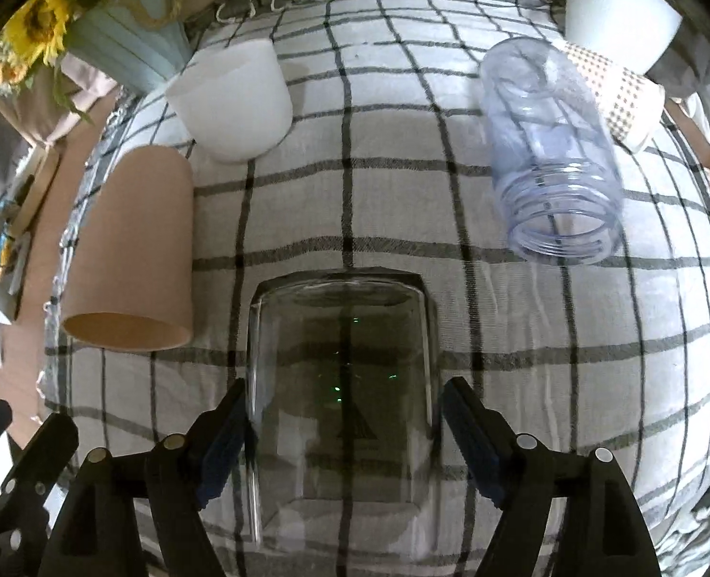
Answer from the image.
[INFO] distance camera to pixel [476, 415]: 3.1 inches.
[INFO] distance camera to pixel [236, 413]: 3.3 inches.
[INFO] distance camera to pixel [259, 328]: 3.7 inches.
[INFO] distance camera to pixel [468, 150]: 6.1 inches.
[INFO] distance camera to pixel [224, 537]: 4.5 inches.
[INFO] distance camera to pixel [215, 296]: 6.0 inches.
[INFO] pixel [288, 393] depth (from camera): 3.4 inches.
[INFO] Euclidean distance pixel [476, 415] to pixel [224, 537]: 6.2 inches.
